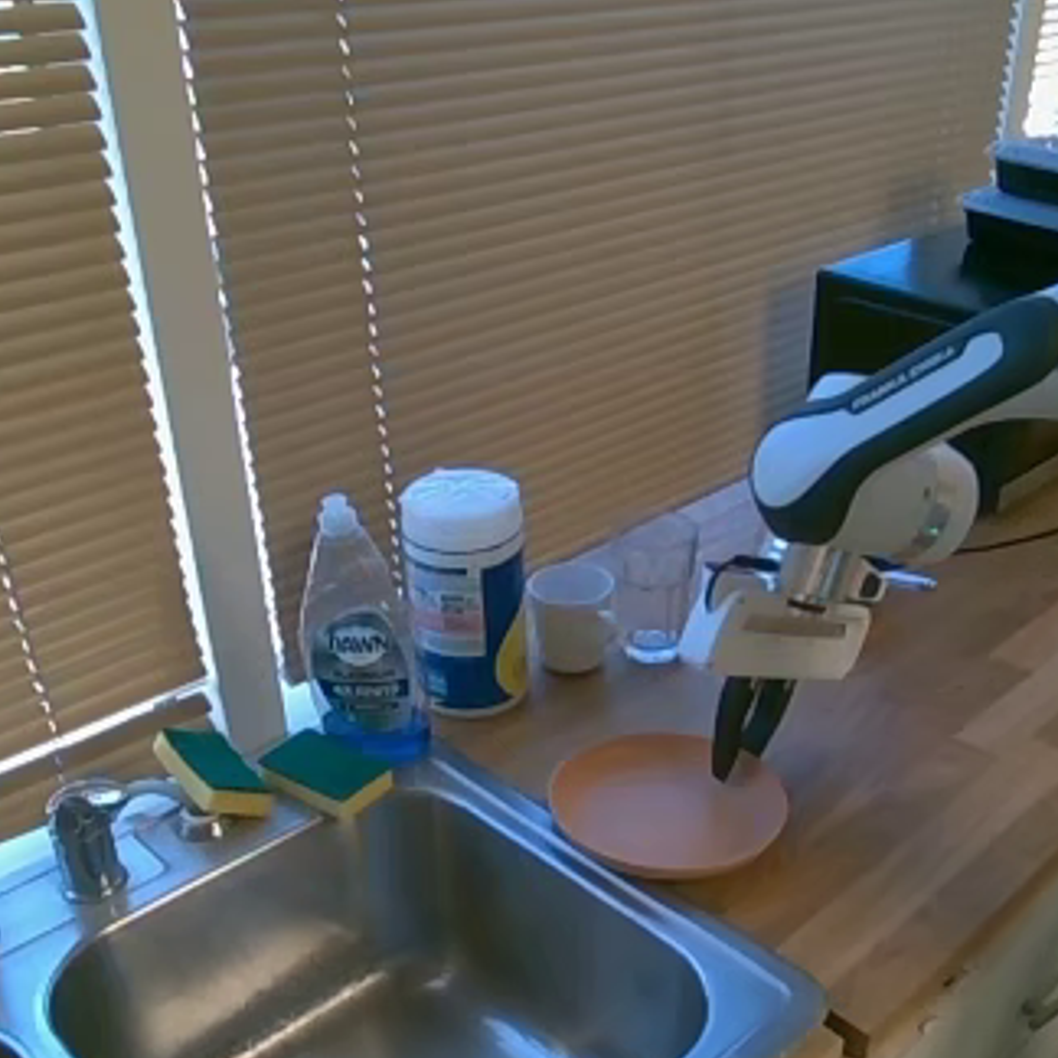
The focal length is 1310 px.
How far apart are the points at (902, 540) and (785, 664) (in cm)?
17.8
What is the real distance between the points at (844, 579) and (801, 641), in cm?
6.9
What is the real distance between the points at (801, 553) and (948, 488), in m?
0.134
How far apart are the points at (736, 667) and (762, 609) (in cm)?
5.1
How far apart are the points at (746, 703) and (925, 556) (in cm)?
19.9
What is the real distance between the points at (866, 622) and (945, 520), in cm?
19.4
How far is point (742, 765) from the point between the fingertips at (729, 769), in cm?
1.3
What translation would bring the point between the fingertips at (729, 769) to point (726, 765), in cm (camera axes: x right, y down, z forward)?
-0.5, -0.5, -2.2
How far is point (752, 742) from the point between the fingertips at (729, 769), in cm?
3.0
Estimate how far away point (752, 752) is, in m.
1.122
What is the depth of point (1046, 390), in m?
0.800
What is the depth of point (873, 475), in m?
0.885
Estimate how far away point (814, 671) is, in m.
1.117
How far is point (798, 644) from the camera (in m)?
1.089
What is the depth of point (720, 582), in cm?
101.8
